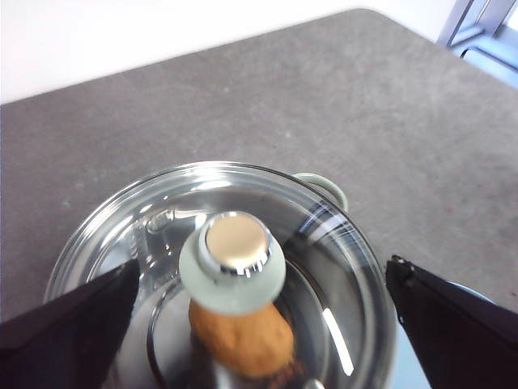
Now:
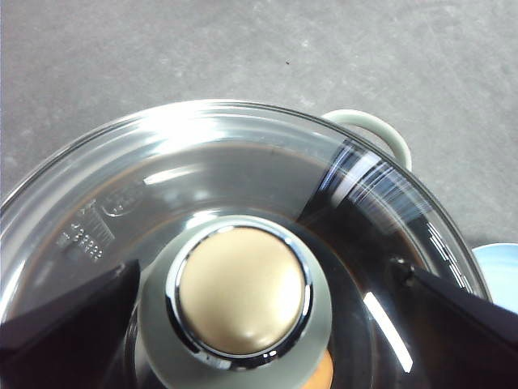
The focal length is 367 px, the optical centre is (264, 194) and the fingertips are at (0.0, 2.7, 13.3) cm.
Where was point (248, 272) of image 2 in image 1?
[240, 234]
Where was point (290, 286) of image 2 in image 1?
[260, 241]
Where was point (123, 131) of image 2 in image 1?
[166, 177]
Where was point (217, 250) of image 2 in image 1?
[225, 224]
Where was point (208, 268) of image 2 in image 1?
[220, 231]
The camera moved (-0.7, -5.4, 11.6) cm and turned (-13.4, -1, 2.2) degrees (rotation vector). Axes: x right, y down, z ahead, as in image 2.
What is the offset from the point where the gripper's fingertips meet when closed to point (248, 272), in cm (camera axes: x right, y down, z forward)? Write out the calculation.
In image 1: (240, 234)
Lens distortion: small
With the camera's turn undone = (240, 234) rotated by (13.4, 1, -2.2) degrees = (246, 149)
Shift in y = 149 - 272 = -123 px
Pixels from centre = 149 - 194 = -45 px
Depth = (focal length × move down - pixels from centre × move ahead) / shift = (367 × (-5.4) - (-45) × 11.6) / (-123) = (-1981.8 - (-522)) / (-123) = -1459.8 / (-123) = 11.9 cm
Right of the camera = (x - centre x) × depth / focal length = (248 - 264) × 11.9 / 367 = -0.5 cm
Down from the camera = (y - centre y) × depth / focal length = (272 - 194) × 11.9 / 367 = 2.5 cm
From the fingertips = (right, down, depth) - fingertips = (-0.5, 2.5, 11.9) - (0.0, 2.7, 13.3) = (-0.5, -0.2, -1.4) cm
Between the fingers? yes
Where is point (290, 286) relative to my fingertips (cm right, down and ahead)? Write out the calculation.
In image 1: (260, 241)
Lens distortion: small
With the camera's turn undone = (260, 241) rotated by (13.4, 1, -2.2) degrees = (267, 155)
Shift in y = 155 - 286 = -131 px
Pixels from centre = 155 - 194 = -39 px
Depth = (focal length × move down - pixels from centre × move ahead) / shift = (367 × (-5.4) - (-39) × 11.6) / (-131) = (-1981.8 - (-452.4)) / (-131) = -1529.4 / (-131) = 11.7 cm
Right of the camera = (x - centre x) × depth / focal length = (290 - 264) × 11.7 / 367 = 0.8 cm
Down from the camera = (y - centre y) × depth / focal length = (286 - 194) × 11.7 / 367 = 2.9 cm
From the fingertips = (right, down, depth) - fingertips = (0.8, 2.9, 11.7) - (0.0, 2.7, 13.3) = (0.8, 0.2, -1.6) cm
Between the fingers? yes
